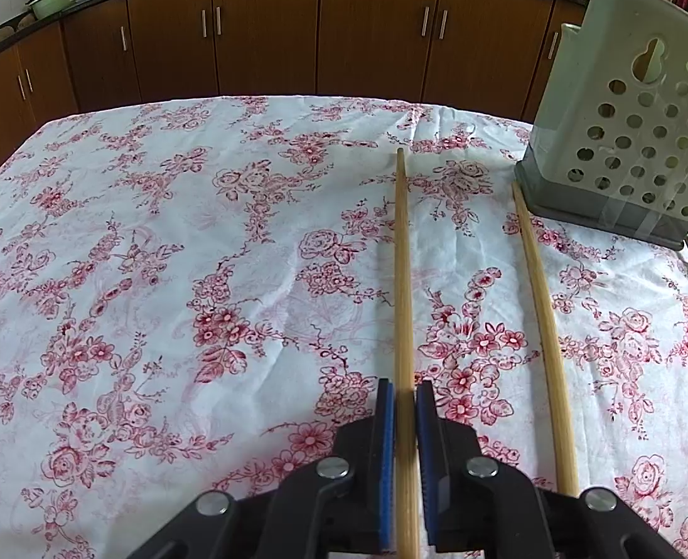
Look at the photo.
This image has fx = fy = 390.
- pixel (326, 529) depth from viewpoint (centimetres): 6.2
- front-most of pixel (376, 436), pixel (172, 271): pixel (376, 436)
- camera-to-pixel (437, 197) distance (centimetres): 20.4
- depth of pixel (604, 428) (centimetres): 11.5
